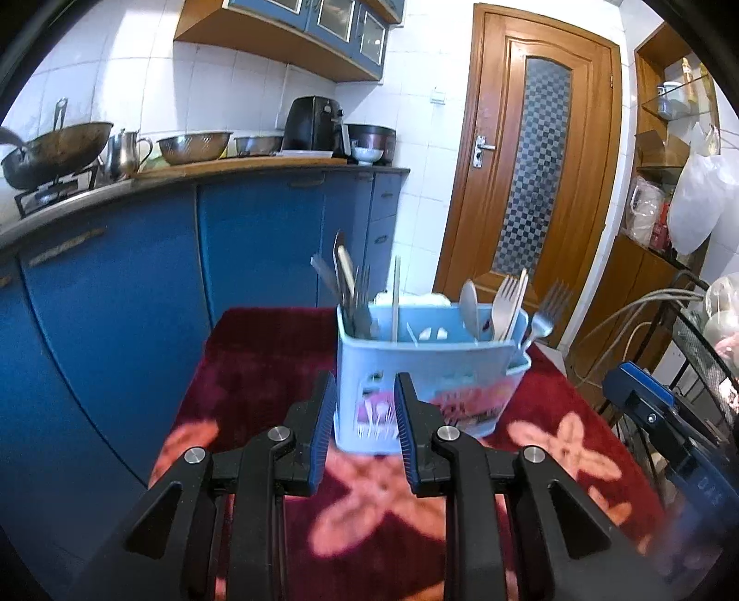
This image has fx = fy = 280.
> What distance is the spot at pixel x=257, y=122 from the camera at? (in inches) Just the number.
40.3
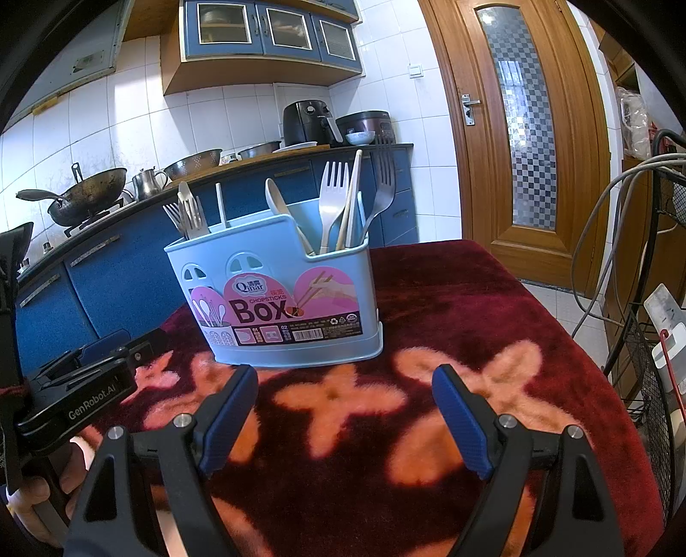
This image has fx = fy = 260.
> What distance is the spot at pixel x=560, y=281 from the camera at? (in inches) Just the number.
43.3
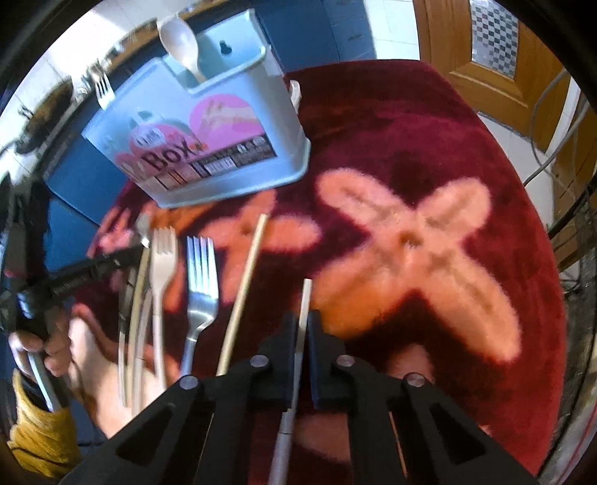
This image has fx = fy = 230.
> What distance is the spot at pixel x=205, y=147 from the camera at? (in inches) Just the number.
5.9
